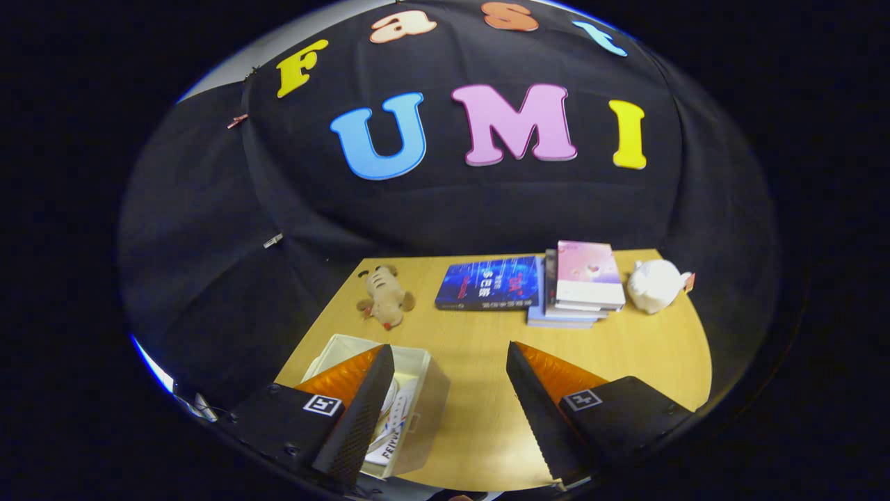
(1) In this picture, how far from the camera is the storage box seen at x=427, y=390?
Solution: 28.4 cm
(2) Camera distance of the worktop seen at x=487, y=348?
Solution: 46.6 cm
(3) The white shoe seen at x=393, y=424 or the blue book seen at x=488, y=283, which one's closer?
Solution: the white shoe
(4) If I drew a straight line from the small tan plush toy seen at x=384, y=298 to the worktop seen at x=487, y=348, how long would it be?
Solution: 31.3 cm
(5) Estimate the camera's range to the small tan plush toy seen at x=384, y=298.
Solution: 60.2 cm
